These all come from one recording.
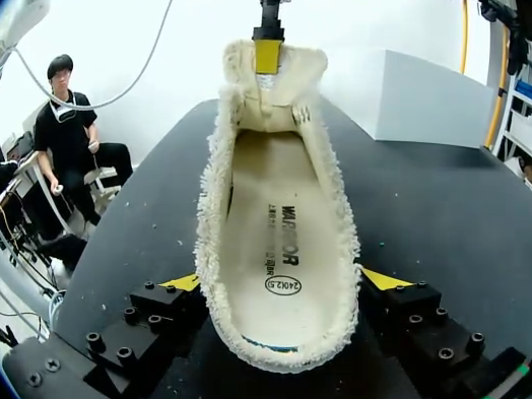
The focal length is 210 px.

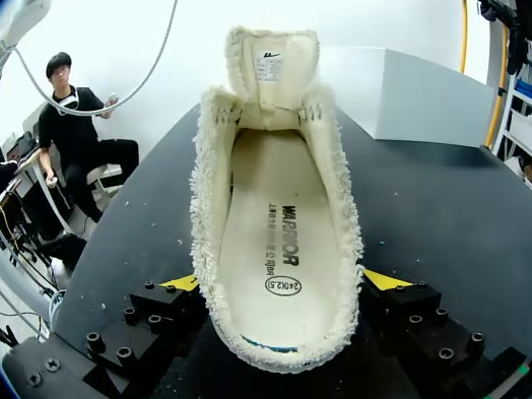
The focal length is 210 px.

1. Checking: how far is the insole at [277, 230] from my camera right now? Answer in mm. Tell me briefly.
The camera is 118 mm from the insole at [277, 230].
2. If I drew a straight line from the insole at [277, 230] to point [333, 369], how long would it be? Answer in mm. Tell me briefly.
It comes to 84 mm.
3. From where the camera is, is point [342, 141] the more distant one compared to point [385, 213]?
yes
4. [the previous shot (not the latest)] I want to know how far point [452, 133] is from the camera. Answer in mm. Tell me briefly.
Depth: 266 mm.
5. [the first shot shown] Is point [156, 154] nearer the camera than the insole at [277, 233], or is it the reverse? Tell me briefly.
the insole at [277, 233]
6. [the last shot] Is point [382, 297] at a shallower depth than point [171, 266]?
yes
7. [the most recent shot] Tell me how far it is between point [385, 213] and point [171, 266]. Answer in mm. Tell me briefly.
About 178 mm apart.
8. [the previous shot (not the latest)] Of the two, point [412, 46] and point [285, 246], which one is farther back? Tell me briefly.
point [412, 46]
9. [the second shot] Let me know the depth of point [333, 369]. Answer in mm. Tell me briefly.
Around 80 mm.
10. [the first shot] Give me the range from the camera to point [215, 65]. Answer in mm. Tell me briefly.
About 1229 mm.
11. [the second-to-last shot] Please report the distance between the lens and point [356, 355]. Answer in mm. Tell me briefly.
About 84 mm.
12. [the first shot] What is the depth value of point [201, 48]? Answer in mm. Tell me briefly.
Maybe 1142 mm.
